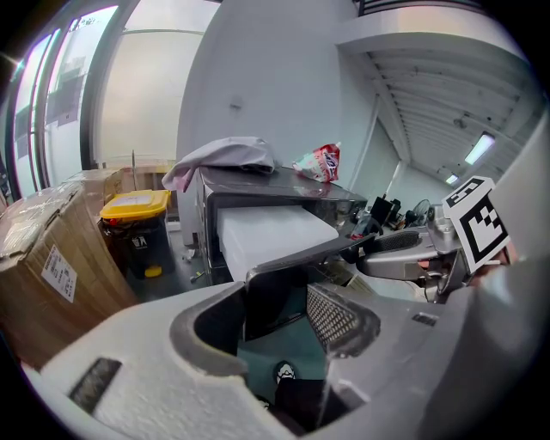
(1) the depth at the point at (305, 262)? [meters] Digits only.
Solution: 0.103
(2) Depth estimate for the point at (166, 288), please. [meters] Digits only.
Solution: 0.667
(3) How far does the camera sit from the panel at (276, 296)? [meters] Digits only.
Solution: 0.102
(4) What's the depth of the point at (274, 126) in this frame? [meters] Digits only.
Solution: 0.951
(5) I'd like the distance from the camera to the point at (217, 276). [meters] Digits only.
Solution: 0.220
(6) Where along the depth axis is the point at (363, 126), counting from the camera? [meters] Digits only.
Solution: 1.492
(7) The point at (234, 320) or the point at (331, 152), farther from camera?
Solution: point at (331, 152)
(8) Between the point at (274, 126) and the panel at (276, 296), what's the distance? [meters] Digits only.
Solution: 1.196
